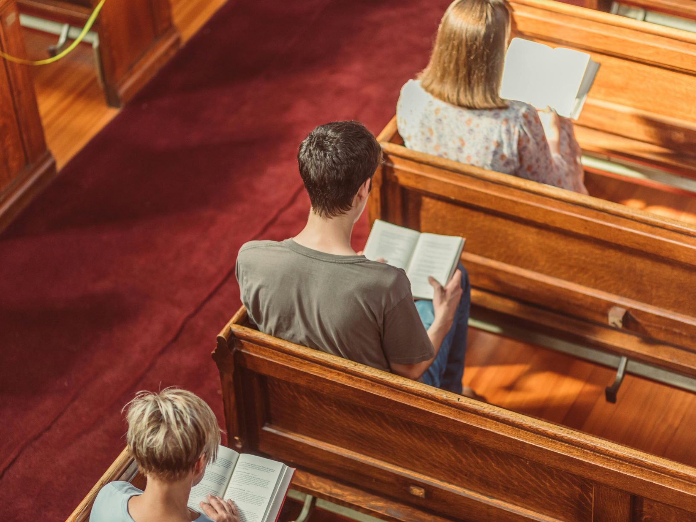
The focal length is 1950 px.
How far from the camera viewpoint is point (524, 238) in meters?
6.04

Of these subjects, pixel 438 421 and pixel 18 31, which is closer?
pixel 438 421

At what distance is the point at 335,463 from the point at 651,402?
61.4 inches

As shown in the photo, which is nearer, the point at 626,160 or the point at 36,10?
the point at 626,160

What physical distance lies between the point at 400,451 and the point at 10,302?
108 inches

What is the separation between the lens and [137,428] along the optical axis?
403 centimetres

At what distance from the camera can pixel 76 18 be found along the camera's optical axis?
29.0 feet

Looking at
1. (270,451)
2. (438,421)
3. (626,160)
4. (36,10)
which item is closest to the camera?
(438,421)

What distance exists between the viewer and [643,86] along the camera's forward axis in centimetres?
692

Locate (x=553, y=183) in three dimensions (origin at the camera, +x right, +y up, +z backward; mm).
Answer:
(635, 238, -6034)

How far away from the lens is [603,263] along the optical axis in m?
5.88

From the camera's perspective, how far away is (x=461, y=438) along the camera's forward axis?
15.8ft

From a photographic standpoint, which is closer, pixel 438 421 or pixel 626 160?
pixel 438 421

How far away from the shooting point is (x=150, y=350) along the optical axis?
7119 mm

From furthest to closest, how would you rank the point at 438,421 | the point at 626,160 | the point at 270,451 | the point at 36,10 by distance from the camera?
the point at 36,10
the point at 626,160
the point at 270,451
the point at 438,421

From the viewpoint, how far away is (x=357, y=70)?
9.59 m

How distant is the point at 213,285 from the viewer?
7.59 metres

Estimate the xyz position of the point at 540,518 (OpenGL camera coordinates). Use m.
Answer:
(0.49, -0.65, -4.95)

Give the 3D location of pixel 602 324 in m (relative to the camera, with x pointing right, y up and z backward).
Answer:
(0.82, -0.21, -6.28)

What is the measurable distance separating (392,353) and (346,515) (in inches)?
48.7

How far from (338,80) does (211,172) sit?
117cm

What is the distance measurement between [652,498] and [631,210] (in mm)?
1276

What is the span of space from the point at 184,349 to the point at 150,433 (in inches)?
124
